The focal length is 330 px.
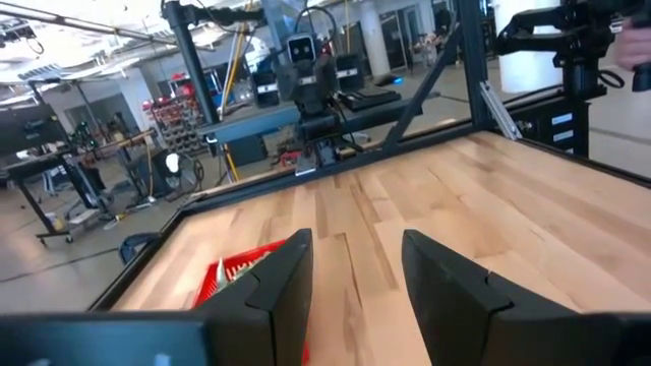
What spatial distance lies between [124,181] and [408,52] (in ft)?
11.532

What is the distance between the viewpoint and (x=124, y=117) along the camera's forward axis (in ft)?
12.835

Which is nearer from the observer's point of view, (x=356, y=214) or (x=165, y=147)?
(x=356, y=214)

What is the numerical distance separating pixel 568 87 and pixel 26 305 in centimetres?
296.2

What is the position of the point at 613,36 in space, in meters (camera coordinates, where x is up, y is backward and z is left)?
(0.328, -0.712, -0.623)

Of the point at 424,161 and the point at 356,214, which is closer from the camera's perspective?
the point at 356,214

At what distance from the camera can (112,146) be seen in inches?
146.43

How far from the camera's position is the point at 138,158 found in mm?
3597

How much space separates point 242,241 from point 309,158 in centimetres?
26.3

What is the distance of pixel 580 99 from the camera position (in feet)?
2.374

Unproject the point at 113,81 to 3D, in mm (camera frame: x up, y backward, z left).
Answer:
(1230, -3846, 2535)

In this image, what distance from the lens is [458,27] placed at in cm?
70.4

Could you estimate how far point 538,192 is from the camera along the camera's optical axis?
1.472 feet

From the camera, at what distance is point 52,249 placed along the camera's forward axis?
2.784m

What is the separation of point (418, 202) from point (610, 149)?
79.67 inches

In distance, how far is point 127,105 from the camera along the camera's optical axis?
12.854 ft

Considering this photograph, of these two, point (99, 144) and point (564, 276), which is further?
point (99, 144)
